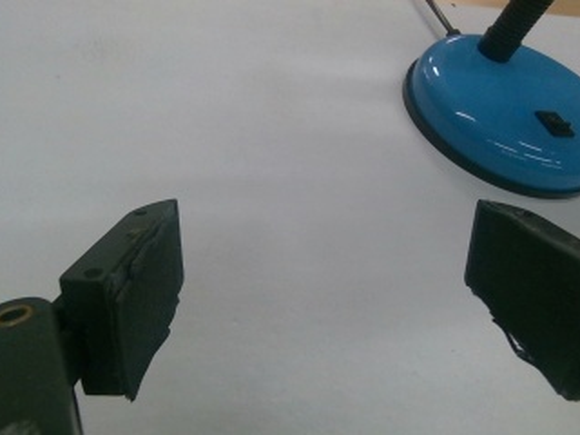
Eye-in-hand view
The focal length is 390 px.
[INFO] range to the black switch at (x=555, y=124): 9.1 in.
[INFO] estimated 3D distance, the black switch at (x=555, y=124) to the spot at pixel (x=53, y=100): 11.1 in.
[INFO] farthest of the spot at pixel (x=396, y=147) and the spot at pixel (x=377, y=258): The spot at pixel (x=396, y=147).
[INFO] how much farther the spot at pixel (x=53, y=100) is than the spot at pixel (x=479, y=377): 1.7 in.
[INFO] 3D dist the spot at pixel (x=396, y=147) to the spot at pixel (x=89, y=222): 6.6 in.
